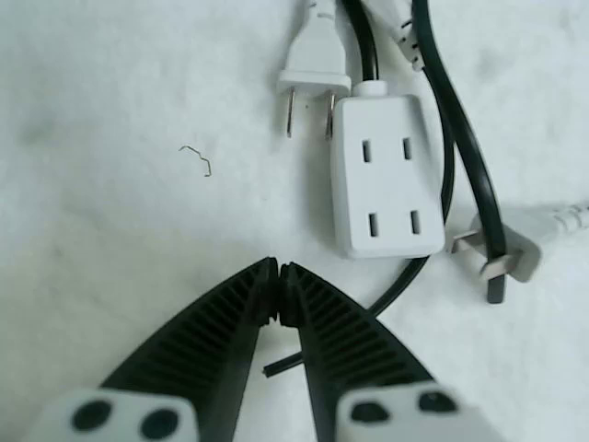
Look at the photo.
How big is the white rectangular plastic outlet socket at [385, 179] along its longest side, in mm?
49 mm

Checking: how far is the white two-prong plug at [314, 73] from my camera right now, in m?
0.139 m

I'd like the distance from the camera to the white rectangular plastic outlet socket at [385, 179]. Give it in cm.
12.6 cm

